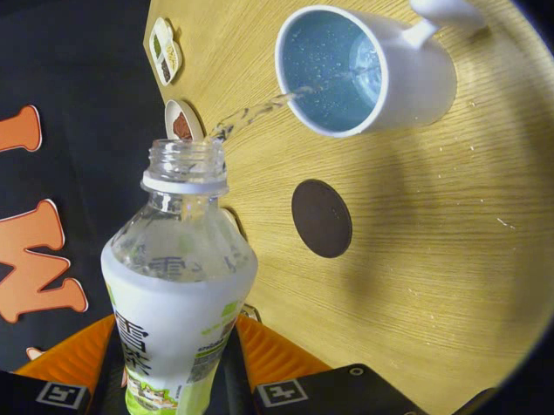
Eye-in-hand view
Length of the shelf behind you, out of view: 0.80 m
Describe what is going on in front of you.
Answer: I'm holding a clear plastic bottle with a white and green label in my orange-padded gripper and pouring clear liquid into a white mug with a blue interior. The mug is on a light wood-grain table with a dark round coaster and some small dishes nearby. Beyond the table is a dark surface with large orange letters on it.
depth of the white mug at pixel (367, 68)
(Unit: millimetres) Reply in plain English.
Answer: 226mm from the camera.
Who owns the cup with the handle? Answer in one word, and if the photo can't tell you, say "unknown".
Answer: Unknown
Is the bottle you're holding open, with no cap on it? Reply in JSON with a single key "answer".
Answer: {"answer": "yes"}
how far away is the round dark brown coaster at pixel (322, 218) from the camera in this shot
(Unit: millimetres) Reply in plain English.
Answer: 376mm or so.
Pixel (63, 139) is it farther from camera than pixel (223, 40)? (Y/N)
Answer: Y
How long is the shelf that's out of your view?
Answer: 0.80 m
